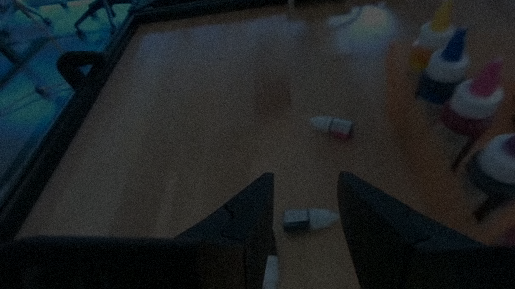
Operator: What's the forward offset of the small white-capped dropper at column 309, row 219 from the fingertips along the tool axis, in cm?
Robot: 9.8 cm
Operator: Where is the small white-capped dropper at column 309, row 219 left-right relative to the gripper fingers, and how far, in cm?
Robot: right 1.9 cm
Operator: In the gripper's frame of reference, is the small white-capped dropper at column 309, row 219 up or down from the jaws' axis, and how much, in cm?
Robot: down 8.7 cm
